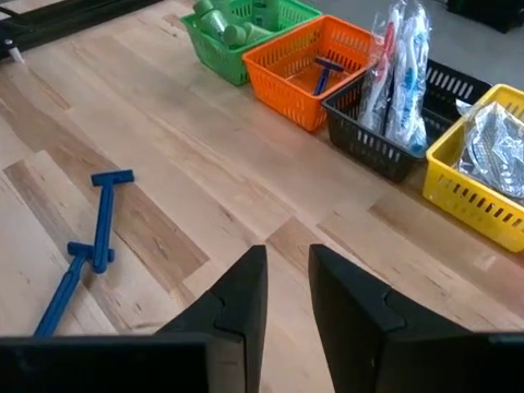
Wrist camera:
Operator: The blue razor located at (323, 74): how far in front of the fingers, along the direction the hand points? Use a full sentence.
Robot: Along where the gripper points, the separation between its tips and the blue razor located at (323, 74) is 38.3cm.
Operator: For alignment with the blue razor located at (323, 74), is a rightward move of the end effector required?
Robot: yes
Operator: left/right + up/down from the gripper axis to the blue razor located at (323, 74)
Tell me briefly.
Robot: The gripper should go 7.1cm right and 4.2cm up.
